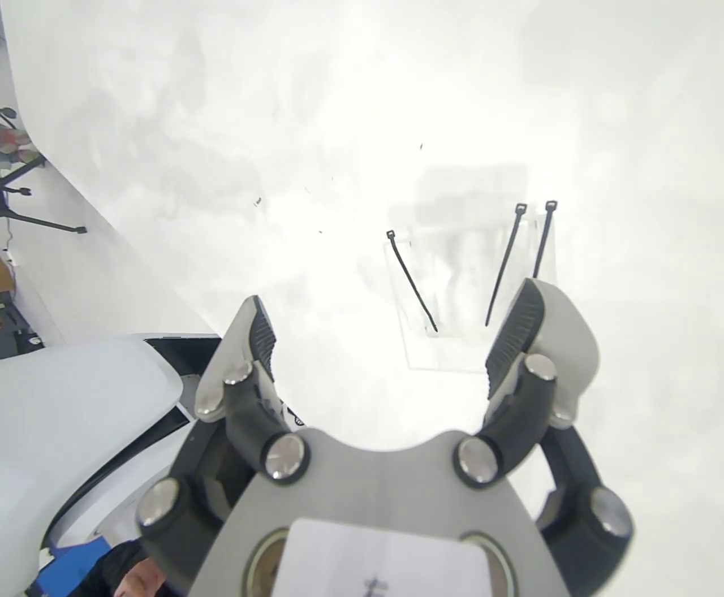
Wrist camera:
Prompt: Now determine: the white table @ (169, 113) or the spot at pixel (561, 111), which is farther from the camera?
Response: The white table @ (169, 113)

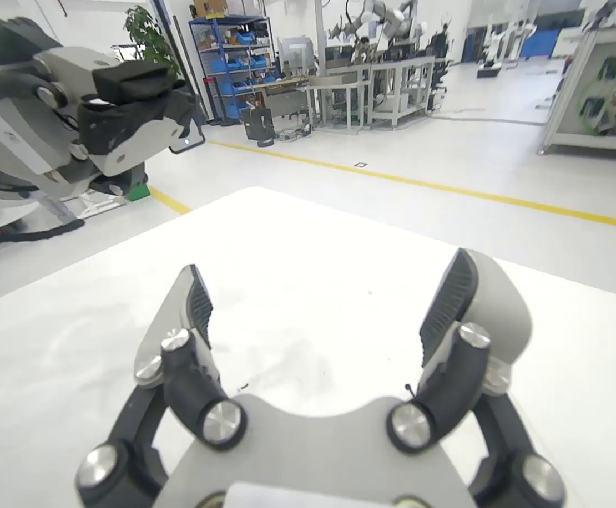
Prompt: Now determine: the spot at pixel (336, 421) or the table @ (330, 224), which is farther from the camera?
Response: The table @ (330, 224)

